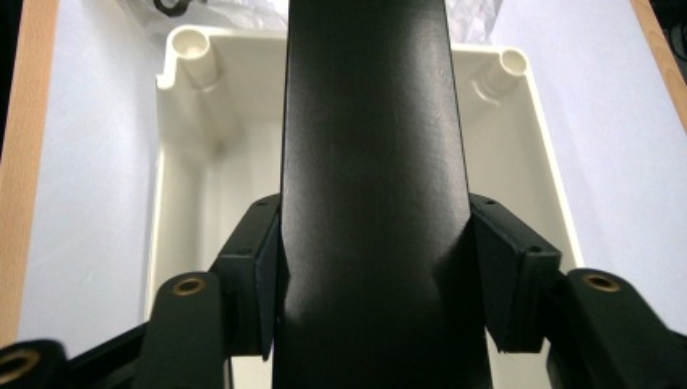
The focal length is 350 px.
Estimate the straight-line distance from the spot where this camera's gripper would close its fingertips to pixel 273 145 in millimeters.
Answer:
148

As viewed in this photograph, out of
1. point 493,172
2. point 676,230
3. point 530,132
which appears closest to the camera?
point 530,132

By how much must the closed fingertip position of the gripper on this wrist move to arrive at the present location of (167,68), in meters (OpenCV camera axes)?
(-0.089, -0.064, 0.048)

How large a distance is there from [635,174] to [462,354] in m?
0.317

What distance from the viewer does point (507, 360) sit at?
0.695 feet

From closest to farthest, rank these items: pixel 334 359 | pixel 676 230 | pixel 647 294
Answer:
pixel 334 359
pixel 647 294
pixel 676 230

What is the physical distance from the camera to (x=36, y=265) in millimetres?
197

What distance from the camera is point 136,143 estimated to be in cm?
22.8

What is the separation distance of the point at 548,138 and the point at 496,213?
13.1 cm

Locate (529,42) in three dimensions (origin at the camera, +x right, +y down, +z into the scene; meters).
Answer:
(0.169, -0.138, 0.318)

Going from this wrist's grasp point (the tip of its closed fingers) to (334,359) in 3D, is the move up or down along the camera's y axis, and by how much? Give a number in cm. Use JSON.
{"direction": "down", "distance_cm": 3.0}

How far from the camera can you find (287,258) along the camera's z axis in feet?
0.272

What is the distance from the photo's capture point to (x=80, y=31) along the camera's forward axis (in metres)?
0.243

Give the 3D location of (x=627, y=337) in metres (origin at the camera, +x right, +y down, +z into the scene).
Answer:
(0.042, 0.021, 0.052)

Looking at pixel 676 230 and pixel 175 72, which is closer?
pixel 175 72

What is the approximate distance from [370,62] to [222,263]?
0.215 feet

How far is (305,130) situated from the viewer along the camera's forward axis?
0.091 meters

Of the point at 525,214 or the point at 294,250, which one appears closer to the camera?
the point at 294,250

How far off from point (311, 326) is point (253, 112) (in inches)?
7.17

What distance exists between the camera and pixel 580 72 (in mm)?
320

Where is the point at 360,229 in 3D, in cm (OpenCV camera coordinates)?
(0.4, 0.8, 8.5)

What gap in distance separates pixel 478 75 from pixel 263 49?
0.128 metres

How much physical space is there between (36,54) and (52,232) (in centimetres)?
12.4

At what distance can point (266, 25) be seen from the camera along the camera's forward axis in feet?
0.619

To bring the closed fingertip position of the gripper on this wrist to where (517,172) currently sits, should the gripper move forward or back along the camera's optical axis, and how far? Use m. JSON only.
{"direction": "forward", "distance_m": 0.092}

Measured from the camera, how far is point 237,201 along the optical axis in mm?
228

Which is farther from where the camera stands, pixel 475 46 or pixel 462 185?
pixel 475 46
